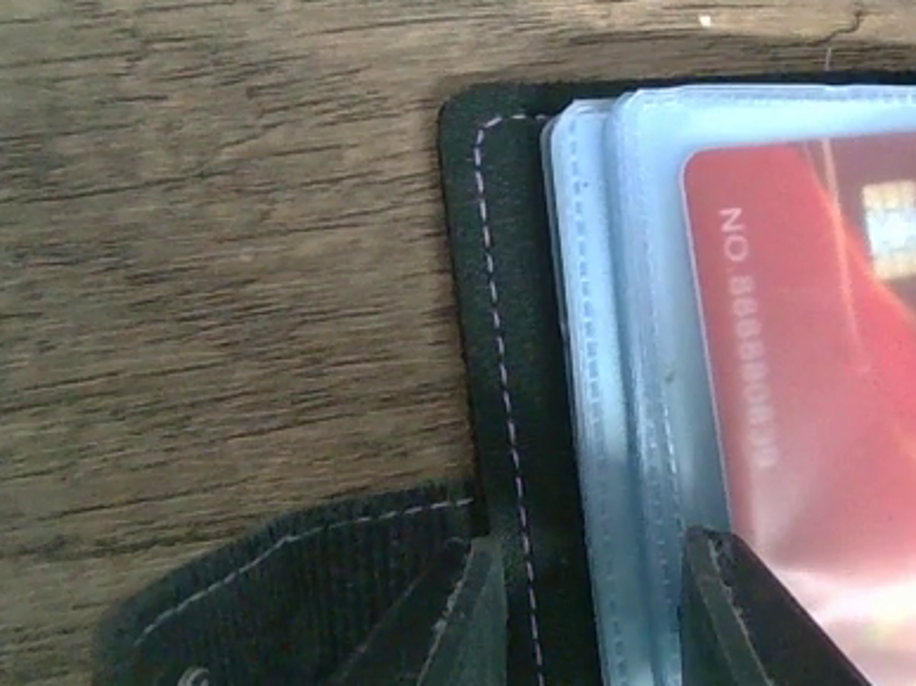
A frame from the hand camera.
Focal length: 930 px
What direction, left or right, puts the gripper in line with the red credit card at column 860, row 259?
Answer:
From the hand's current position, the red credit card at column 860, row 259 is to the right.
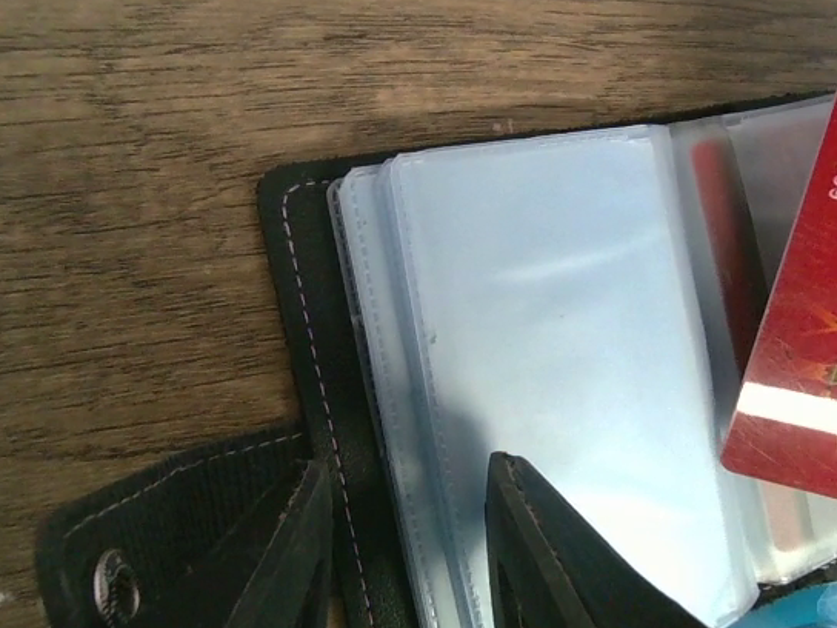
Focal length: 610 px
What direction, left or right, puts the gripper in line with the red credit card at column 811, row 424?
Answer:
From the hand's current position, the red credit card at column 811, row 424 is to the right.
